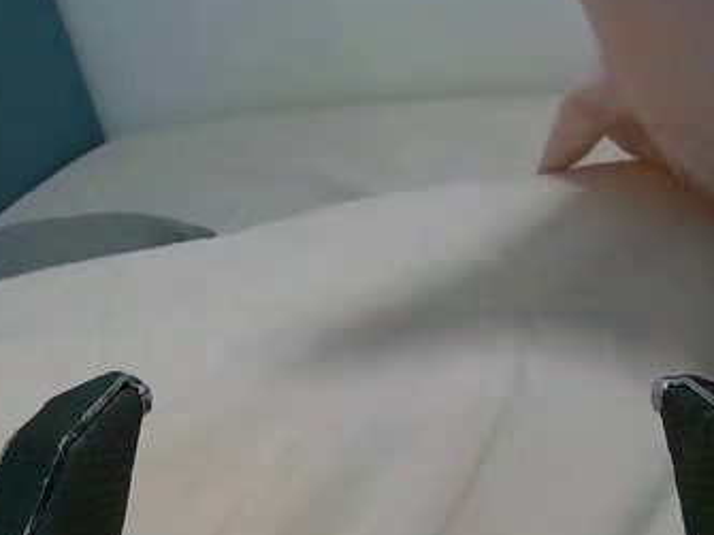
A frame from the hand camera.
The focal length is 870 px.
[request] Give me the depth of point [5, 480]. I need it in m. Roughly is fine. Format: JSON
[reply] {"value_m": 0.08}
[request] From where this photo was taken, how far away is point [550, 173], in m? Roughly is fine. Format: JSON
[reply] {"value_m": 0.39}
[request] What's the camera's distance to point [521, 429], in m? Roughly is fine. Format: JSON
[reply] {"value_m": 0.27}
[request] How far apart are point [5, 480] and point [209, 184] in real space, point to point, in m? Roughly is fine. Format: JSON
[reply] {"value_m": 0.82}
[request] Next, the distance between point [521, 429] and point [50, 433]. I need it in m. Roughly is fine. Format: JSON
[reply] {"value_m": 0.20}
[request] Point [412, 120] nearer to the lens than point [50, 433]? Format: JSON
[reply] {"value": false}
[request] Is it more than 0.5 m from the camera to point [367, 495]? Format: JSON
[reply] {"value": false}
